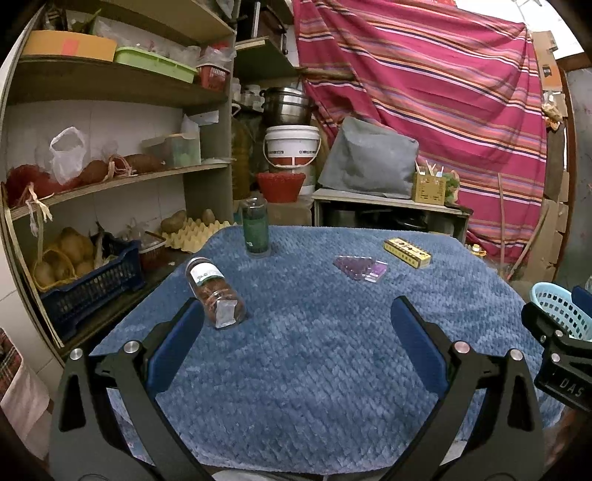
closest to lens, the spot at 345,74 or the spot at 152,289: spot at 152,289
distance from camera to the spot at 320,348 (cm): 25
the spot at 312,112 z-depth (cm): 115
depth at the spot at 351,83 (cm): 110
